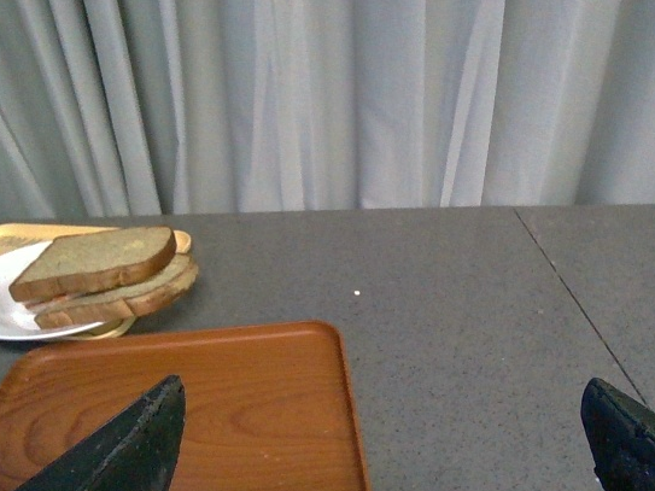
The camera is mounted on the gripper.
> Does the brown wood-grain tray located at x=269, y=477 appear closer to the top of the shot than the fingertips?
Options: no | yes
no
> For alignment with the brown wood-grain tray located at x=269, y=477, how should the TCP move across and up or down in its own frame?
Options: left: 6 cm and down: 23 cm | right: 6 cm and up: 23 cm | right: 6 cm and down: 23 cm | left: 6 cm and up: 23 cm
left: 6 cm and down: 23 cm
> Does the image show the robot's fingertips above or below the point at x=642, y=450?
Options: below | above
above
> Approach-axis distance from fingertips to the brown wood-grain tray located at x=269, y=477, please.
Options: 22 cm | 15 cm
15 cm
